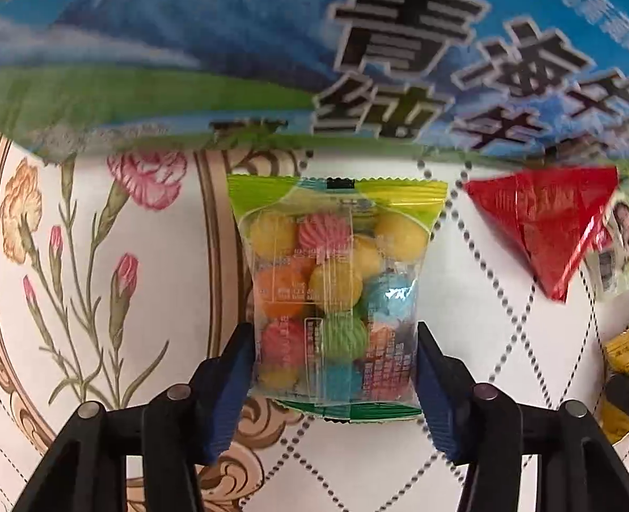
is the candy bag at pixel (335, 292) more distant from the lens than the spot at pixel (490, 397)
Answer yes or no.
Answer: yes
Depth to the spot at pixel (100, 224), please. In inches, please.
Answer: Somewhere near 4.2 inches.
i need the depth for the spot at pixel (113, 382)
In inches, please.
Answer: I'd estimate 4.1 inches.
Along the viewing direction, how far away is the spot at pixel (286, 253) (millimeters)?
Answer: 96 millimeters or so.
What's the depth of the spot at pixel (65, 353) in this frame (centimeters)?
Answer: It's about 10.3 centimeters away.
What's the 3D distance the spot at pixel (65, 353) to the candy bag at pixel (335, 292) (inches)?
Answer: It comes to 4.6 inches.
